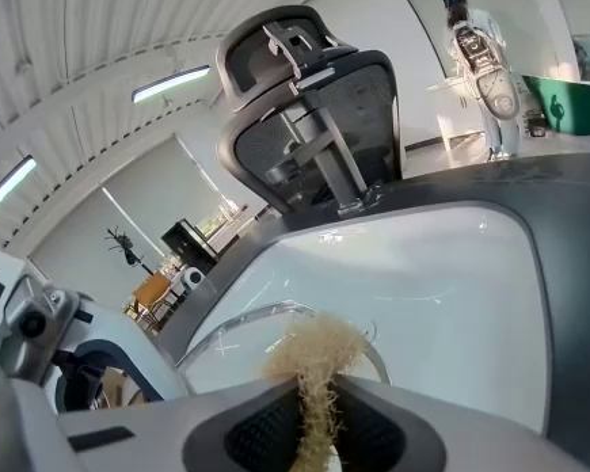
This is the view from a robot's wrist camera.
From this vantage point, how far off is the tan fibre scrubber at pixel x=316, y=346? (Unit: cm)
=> Around 8.6 centimeters.
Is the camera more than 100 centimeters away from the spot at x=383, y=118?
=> no
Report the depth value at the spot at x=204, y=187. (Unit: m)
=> Somewhere near 4.103 meters.
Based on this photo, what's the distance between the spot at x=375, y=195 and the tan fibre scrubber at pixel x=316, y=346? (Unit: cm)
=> Close to 27.7 centimeters.
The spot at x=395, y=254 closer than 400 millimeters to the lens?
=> yes
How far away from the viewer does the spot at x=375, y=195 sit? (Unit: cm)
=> Close to 30.9 centimeters.
